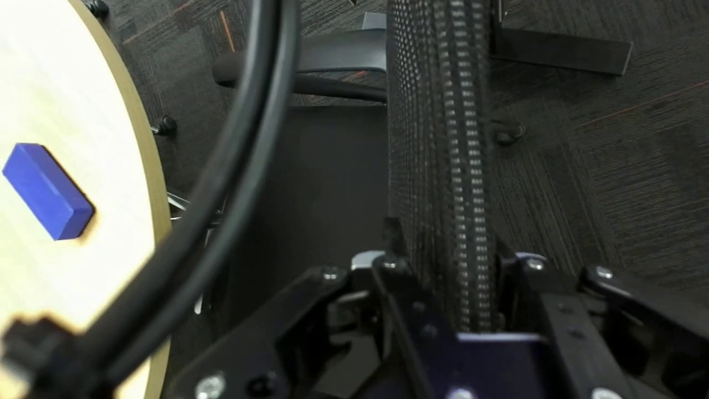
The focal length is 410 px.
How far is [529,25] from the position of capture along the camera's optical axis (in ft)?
3.265

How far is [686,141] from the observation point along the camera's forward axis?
90.4cm

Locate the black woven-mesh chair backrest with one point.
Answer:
(437, 155)

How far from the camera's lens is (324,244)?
26.12 inches

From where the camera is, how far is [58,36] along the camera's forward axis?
1.554ft

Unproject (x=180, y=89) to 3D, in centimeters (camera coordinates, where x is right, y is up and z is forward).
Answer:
(-58.4, 36.7, 134.3)

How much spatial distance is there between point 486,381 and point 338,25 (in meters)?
1.185

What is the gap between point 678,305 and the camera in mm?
106

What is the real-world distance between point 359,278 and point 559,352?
6.0 cm

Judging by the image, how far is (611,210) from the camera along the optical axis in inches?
38.30

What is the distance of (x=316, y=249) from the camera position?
668mm

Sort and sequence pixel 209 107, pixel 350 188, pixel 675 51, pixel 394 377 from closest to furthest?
1. pixel 394 377
2. pixel 350 188
3. pixel 675 51
4. pixel 209 107

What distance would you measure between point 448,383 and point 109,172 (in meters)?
0.504

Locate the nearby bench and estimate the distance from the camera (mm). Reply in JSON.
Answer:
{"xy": [100, 111], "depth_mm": 466}

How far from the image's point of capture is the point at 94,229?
483 millimetres

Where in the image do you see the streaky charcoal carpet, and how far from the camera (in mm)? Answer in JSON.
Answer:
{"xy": [609, 139], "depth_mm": 962}

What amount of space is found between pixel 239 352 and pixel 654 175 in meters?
1.104

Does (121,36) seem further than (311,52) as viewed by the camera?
Yes

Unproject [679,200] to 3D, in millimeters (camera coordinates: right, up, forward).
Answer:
(725, 0, 917)

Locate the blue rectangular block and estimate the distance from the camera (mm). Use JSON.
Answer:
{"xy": [49, 190], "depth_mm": 467}

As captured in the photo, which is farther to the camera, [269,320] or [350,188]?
[350,188]
